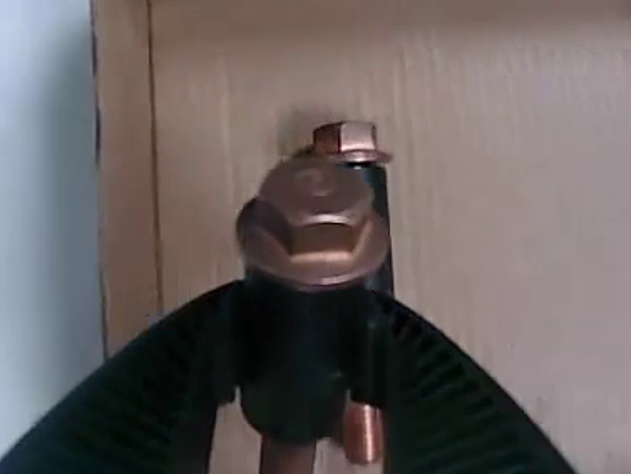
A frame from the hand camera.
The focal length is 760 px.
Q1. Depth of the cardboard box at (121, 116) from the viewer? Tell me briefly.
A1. In camera coordinates, the cardboard box at (121, 116) has a depth of 150 mm.

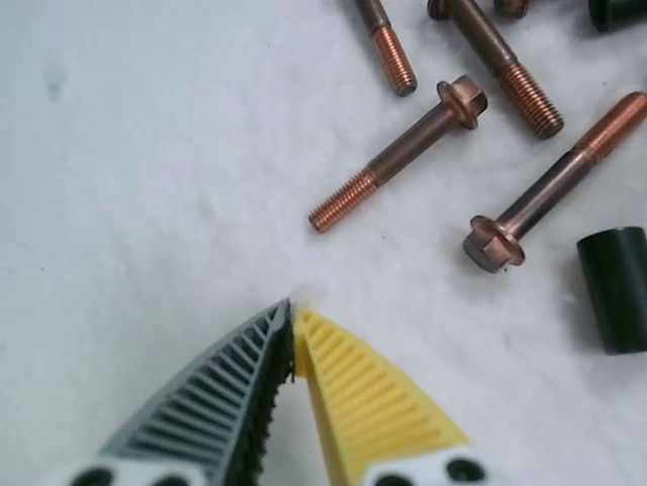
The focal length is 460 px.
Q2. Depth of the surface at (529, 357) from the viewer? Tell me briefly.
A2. In camera coordinates, the surface at (529, 357) has a depth of 135 mm.

